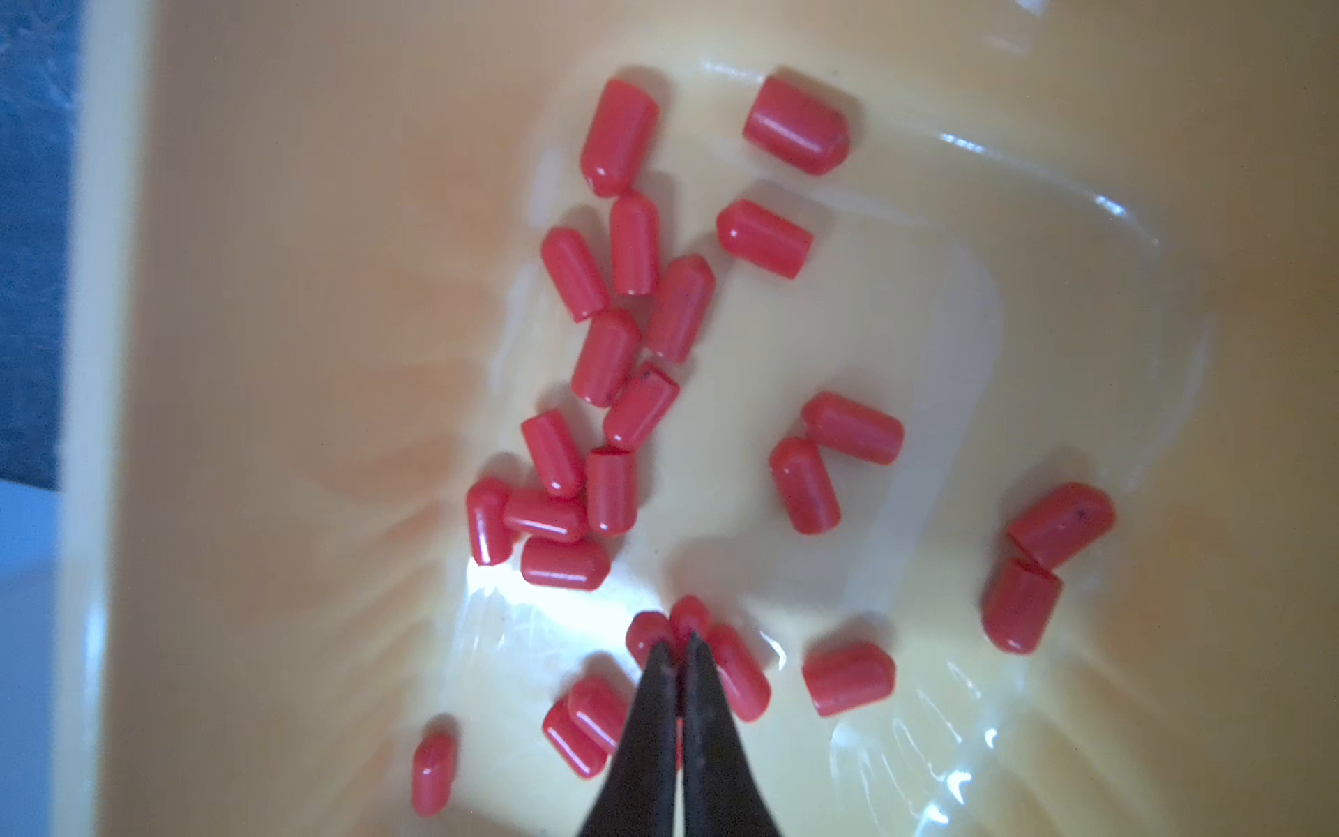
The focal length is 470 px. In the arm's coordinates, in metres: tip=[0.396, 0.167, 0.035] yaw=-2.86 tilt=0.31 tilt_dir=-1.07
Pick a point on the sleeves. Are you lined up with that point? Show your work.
Sleeves: at (608, 347)
Where the gripper would land: (681, 625)
Offset right in the image: about -0.014 m
Offset up in the image: about 0.061 m
Image right, in the arm's axes = (cos(yaw), sin(yaw)) = (cos(-2.86), sin(-2.86)) = (-0.961, -0.278)
Image up, in the arm's axes = (-sin(yaw), cos(yaw)) = (0.278, -0.961)
Move = offset right * image right + offset up * image up = -0.014 * (-0.961, -0.278) + 0.061 * (0.278, -0.961) = (0.030, -0.055) m
Target = tip + move = (0.396, 0.167) + (0.030, -0.055) = (0.426, 0.112) m
Distance to move = sqrt(0.030^2 + (-0.055)^2) = 0.063 m
Lined up (within 0.02 m)? 0.063 >= 0.02, so no
